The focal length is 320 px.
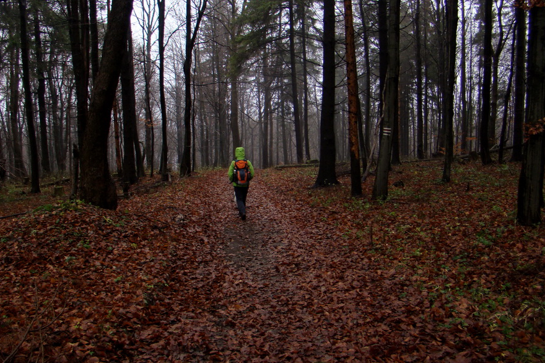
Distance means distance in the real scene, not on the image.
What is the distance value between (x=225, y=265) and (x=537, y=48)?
7138mm

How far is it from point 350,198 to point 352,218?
1.89m

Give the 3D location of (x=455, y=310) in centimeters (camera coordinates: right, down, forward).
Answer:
(247, 173, 436)

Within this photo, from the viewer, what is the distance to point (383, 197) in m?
9.96

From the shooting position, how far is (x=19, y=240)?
19.4 ft

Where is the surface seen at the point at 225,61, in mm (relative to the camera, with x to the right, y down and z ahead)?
(-4507, -11452, 30771)

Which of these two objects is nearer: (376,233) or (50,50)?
(376,233)

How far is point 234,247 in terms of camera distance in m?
7.81

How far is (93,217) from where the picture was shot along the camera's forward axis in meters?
7.06

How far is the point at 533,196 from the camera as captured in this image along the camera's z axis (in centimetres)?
616

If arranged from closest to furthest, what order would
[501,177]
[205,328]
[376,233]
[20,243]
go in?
[205,328] → [20,243] → [376,233] → [501,177]

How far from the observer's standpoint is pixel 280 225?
9.54 meters

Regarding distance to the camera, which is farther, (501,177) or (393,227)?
(501,177)

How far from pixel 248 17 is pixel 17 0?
1104 centimetres

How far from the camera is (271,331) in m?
4.48

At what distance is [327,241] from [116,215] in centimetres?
513

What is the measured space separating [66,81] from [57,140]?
7.76m

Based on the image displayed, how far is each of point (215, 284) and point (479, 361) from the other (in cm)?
406

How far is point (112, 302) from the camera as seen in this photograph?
462 centimetres

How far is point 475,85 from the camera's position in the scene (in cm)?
3433

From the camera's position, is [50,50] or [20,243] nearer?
[20,243]

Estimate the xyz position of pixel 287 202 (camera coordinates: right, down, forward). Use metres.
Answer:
(0.57, 0.80, 12.11)

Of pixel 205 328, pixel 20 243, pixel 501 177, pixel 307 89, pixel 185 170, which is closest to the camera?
pixel 205 328
